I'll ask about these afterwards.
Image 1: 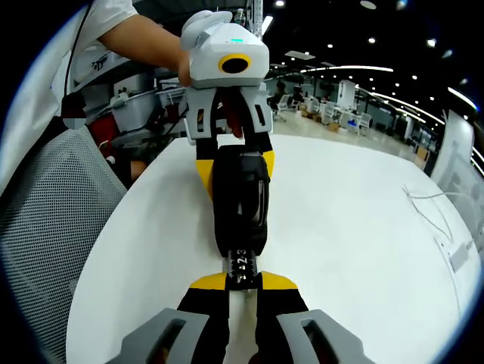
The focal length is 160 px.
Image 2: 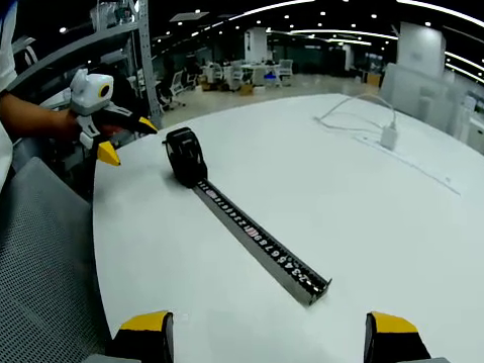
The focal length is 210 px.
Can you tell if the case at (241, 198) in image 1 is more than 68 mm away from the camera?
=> Yes
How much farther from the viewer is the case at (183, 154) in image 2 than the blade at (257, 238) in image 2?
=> 102 mm
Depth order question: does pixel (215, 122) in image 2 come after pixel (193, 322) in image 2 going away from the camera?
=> Yes
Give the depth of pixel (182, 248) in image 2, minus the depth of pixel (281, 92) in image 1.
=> -4140 mm
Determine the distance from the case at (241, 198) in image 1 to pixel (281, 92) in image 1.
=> 5455 mm
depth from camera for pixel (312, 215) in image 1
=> 196 mm
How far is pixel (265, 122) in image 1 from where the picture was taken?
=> 168 mm
